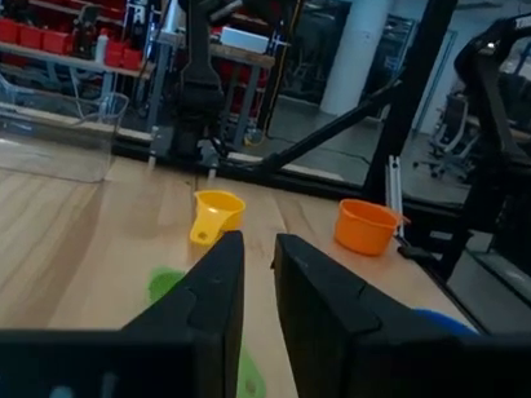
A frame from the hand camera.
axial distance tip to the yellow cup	37.8 cm
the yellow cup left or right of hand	Left
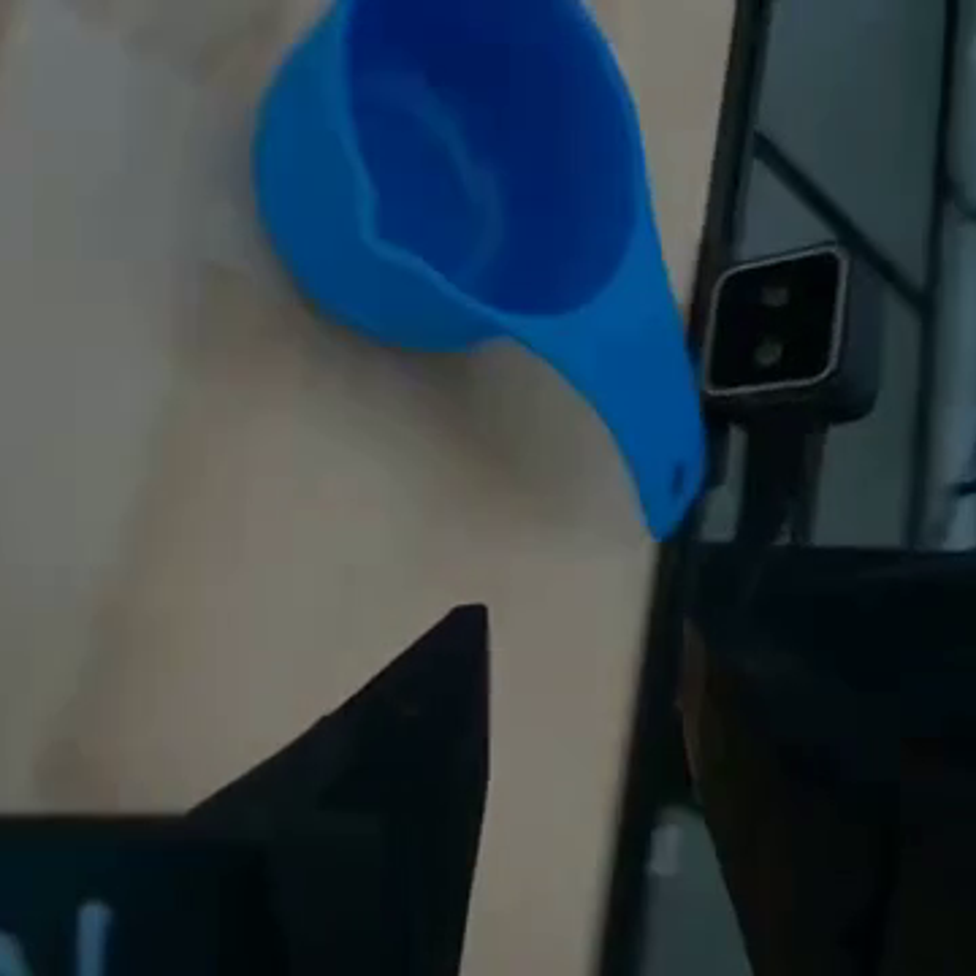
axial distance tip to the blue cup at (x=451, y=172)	13.6 cm
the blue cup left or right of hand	Left
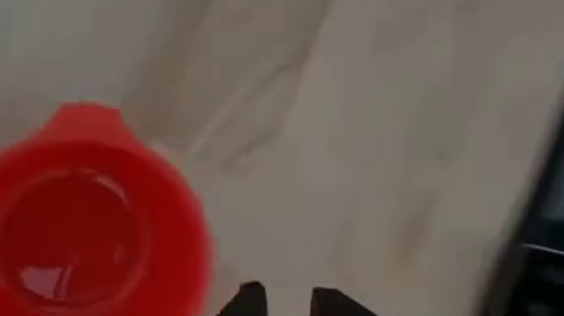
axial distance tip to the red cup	6.9 cm
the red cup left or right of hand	Left
